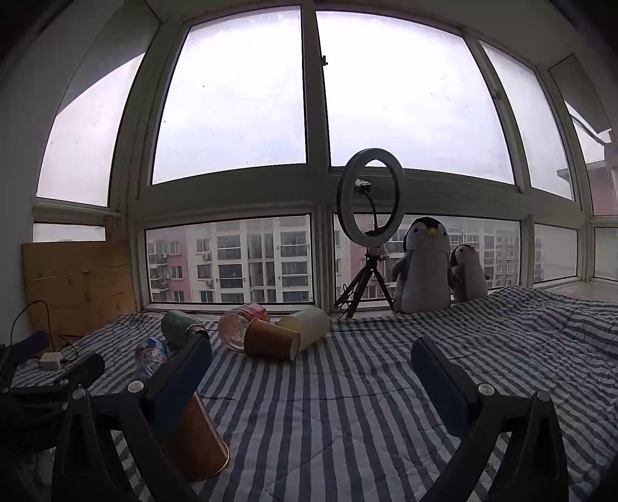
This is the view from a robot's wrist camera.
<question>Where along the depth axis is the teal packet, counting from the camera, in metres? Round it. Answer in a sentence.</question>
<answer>I can't answer that: there isn't a teal packet in the photo.</answer>
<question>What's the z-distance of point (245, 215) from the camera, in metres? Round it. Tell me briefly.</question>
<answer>Roughly 0.72 m.</answer>
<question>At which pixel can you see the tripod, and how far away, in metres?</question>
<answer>(369, 239), 0.59 m</answer>
